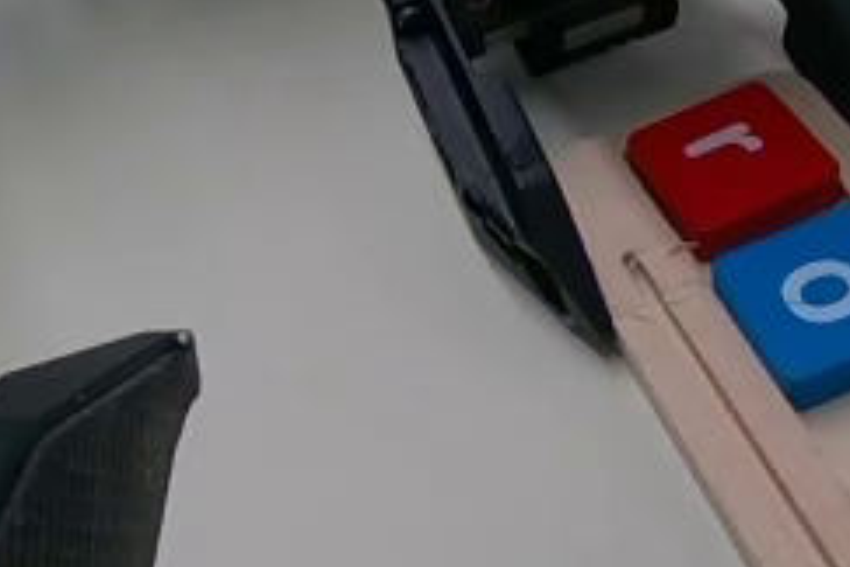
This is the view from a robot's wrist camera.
1. What is the depth value of the red block in centimetres? Format: JSON
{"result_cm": 26.7}
2. How wide is the red block, so I know how far to open the claw in centimetres? Format: JSON
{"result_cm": 3.4}
